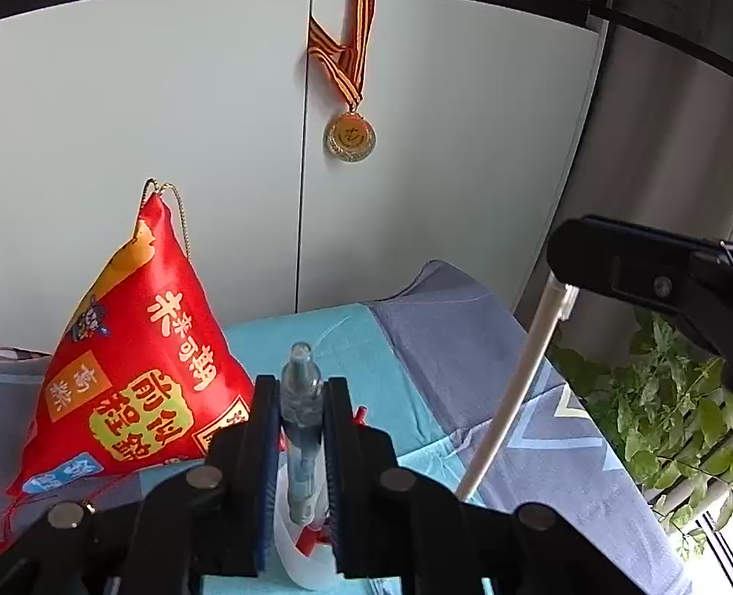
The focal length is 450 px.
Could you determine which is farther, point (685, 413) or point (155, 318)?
point (685, 413)

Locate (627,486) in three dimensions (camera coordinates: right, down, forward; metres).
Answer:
(0.249, 0.177, 0.347)

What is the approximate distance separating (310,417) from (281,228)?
1.751 feet

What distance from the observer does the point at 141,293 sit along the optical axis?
24.2cm

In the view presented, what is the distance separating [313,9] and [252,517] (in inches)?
20.13

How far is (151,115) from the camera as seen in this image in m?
0.434

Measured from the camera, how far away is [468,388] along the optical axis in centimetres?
41.6

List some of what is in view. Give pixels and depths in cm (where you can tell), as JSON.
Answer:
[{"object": "medal", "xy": [351, 136], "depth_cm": 54.7}, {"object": "white pen", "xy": [515, 385]}, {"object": "frosted pen cup", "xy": [305, 570], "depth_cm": 23.1}, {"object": "red pyramid-shaped cushion", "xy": [143, 385], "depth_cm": 24.1}, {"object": "blue core", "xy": [301, 444], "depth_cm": 11.5}]

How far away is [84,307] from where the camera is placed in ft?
0.802

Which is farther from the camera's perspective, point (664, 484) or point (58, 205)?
point (664, 484)

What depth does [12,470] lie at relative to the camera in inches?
10.49

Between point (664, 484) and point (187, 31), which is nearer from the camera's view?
point (187, 31)

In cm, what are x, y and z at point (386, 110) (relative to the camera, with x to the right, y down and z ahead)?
(3.1, -24.4, 56.2)

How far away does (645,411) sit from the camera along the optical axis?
54.3cm

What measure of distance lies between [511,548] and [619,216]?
86.2cm

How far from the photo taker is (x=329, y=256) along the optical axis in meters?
0.688

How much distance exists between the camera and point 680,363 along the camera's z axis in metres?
0.500

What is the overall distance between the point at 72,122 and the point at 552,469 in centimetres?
59.9
